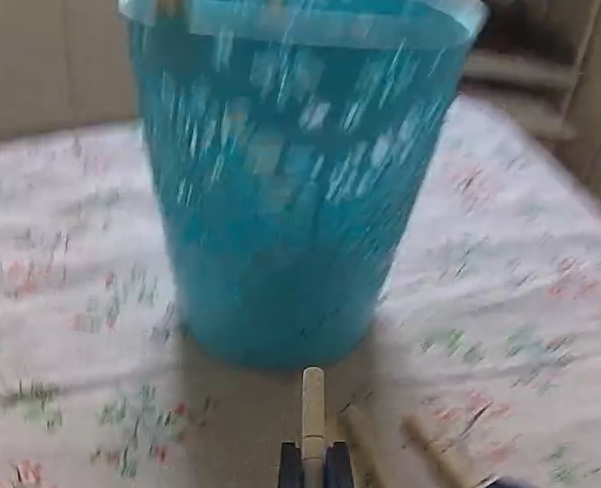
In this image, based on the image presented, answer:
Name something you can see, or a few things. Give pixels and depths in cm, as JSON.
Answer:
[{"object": "teal basket", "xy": [300, 168], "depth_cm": 16.8}, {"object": "desk", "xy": [5, 368], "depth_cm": 22.4}]

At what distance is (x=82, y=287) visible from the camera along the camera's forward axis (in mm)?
272

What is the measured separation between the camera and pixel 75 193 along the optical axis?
340 millimetres

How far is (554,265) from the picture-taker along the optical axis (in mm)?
325

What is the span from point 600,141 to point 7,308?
1.166 m

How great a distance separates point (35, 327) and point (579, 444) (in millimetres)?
277

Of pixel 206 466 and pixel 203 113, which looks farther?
pixel 206 466

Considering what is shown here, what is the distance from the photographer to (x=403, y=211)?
0.681ft

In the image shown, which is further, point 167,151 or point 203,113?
point 167,151

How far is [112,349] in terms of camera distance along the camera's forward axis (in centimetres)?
24.2

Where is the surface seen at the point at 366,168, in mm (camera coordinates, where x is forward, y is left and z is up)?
(174, -22, 25)

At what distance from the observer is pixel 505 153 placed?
0.436m

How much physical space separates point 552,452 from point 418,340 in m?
0.089

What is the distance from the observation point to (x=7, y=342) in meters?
0.236

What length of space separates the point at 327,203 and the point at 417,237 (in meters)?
0.168

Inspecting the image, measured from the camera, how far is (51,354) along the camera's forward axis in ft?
0.770

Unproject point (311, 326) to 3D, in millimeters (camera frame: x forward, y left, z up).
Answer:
(223, -5, -35)

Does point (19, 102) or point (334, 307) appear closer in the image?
point (334, 307)
